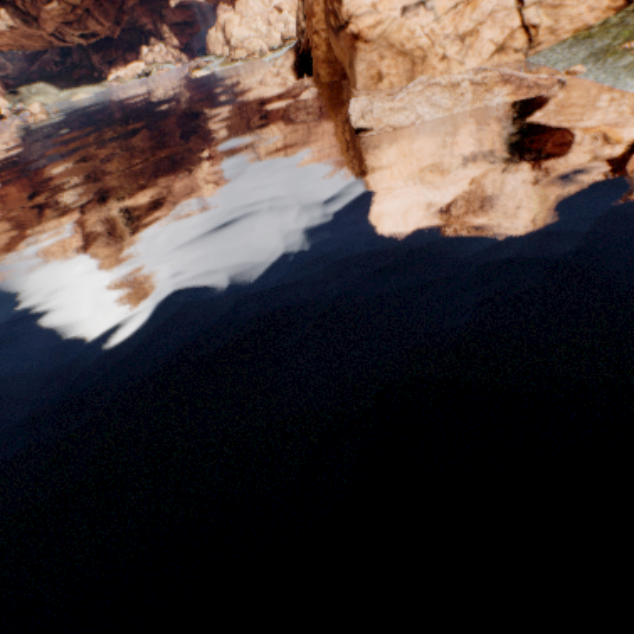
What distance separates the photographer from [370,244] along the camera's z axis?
62.9 feet

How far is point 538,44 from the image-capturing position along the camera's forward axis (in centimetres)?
4007

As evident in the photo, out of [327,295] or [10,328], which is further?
[10,328]

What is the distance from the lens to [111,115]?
236 feet

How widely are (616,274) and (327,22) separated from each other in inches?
1701

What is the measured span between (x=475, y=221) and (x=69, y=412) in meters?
14.3

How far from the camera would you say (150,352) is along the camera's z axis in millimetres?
16386

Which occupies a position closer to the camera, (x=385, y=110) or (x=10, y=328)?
(x=10, y=328)

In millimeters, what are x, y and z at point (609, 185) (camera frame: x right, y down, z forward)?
(10373, -4719, 18898)

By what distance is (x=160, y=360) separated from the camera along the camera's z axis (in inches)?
625

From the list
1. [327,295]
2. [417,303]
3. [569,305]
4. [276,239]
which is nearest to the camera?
[569,305]

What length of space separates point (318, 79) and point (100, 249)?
37.4 m

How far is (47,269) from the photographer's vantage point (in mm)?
24663

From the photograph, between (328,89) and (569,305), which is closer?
(569,305)

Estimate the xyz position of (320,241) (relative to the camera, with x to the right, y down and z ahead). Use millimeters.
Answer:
(119, -2969, 20411)

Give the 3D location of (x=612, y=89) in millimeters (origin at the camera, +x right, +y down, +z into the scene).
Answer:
(16158, -12465, 28493)

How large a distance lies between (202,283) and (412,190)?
9.79m

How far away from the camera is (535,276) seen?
15179 millimetres

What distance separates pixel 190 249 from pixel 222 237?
57.5 inches

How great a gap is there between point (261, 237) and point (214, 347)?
7.57 meters

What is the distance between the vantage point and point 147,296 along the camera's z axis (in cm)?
1972

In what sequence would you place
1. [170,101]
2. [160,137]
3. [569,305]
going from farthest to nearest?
[170,101] > [160,137] > [569,305]

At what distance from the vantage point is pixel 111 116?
70192mm
